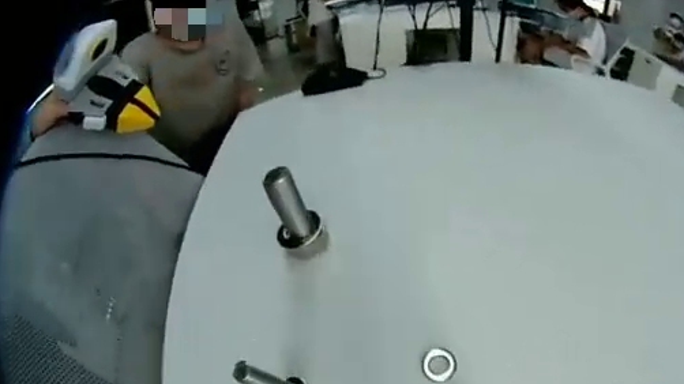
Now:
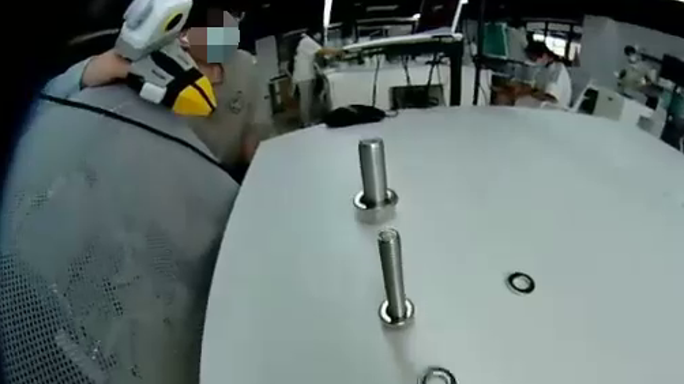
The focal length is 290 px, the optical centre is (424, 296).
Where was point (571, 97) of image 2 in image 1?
[605, 54]
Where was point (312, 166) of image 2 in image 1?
[270, 156]
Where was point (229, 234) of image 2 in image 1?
[181, 253]
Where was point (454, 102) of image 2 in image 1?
[463, 57]
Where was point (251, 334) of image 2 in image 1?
[191, 382]
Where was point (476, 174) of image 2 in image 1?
[443, 172]
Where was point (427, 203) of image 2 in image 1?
[367, 222]
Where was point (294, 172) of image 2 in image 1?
[251, 164]
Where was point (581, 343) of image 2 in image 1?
out of view
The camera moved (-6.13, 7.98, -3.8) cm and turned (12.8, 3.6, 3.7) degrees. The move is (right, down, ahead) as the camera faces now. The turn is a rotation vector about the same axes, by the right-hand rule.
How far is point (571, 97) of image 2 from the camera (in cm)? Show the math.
Same point in image 1: (605, 54)
Lens distortion: too large to triangulate
Depth by eye ≈ 172.5 cm
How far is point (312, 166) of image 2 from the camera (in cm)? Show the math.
Same point in image 1: (270, 156)
Lens distortion: too large to triangulate
Depth by eye ≈ 32.9 cm
